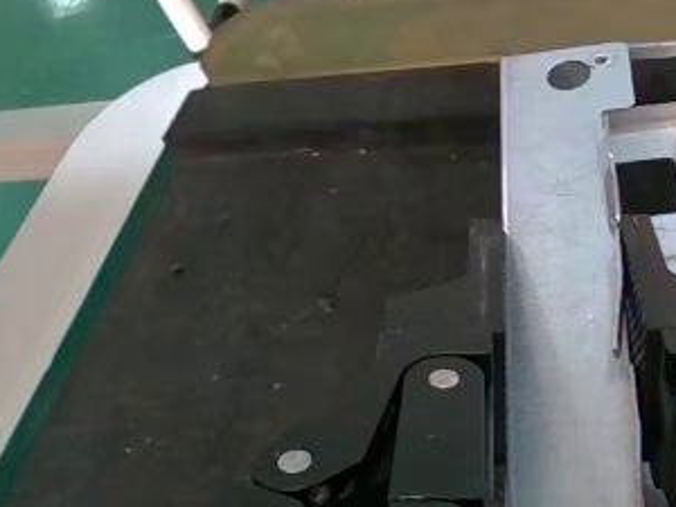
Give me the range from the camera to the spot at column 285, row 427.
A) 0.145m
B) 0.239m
B
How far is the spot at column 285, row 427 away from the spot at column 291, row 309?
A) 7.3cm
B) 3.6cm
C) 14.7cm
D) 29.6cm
B
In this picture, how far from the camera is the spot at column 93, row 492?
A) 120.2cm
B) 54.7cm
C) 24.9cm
C
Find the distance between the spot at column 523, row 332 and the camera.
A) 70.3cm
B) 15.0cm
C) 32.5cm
B
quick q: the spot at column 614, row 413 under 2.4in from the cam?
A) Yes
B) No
B
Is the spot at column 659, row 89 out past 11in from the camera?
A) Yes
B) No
B
